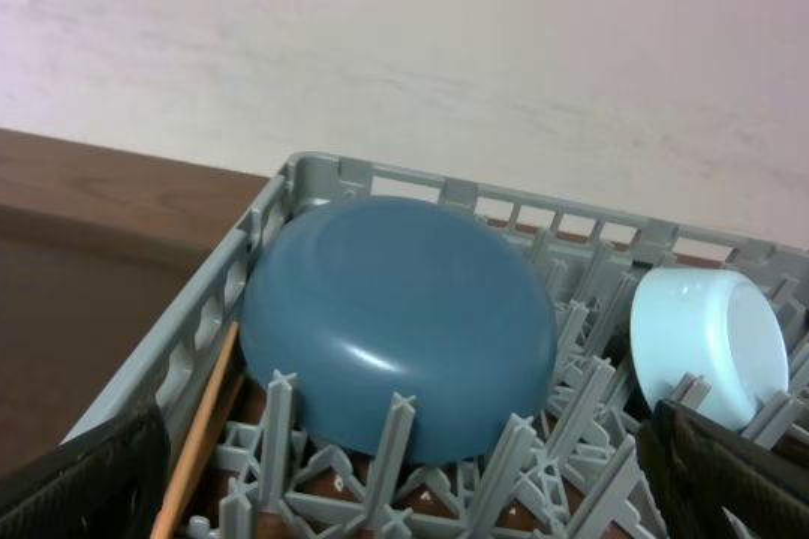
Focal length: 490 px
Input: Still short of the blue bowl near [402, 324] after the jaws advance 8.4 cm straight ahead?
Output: Yes
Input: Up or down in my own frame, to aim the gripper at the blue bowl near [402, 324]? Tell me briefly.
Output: The gripper should go down.
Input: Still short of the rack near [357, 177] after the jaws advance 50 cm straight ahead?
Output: No
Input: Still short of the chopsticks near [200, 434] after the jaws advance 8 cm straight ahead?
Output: Yes
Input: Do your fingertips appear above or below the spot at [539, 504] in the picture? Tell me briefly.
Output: In the picture, the fingertips are above the spot at [539, 504].
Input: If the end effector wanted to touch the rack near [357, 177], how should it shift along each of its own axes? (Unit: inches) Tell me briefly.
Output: You'd move 1.5 in left, 1.4 in down and 13.8 in forward.
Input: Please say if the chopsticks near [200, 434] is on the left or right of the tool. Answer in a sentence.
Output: Relative to the end effector, the chopsticks near [200, 434] falls on the left.
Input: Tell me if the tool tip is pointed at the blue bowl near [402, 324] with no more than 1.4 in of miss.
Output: No
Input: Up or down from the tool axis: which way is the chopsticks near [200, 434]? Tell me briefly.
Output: It's down in the gripper's frame.
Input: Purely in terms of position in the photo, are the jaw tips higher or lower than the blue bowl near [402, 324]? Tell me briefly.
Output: In the photo, the jaw tips appear lower than the blue bowl near [402, 324].
